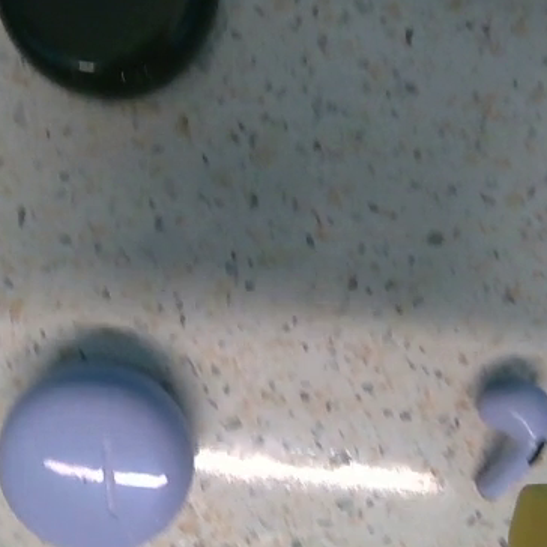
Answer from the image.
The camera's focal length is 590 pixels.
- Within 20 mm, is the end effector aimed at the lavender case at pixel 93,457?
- Nope.
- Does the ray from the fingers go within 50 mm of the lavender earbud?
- Nope.
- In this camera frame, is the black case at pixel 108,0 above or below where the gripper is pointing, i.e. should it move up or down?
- Up.
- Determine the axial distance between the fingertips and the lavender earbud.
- 46 mm.
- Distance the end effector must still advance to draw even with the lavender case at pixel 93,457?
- 41 mm.
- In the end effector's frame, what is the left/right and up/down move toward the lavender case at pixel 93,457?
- 32 mm to the left; 24 mm down.
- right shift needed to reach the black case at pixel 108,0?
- Nope.
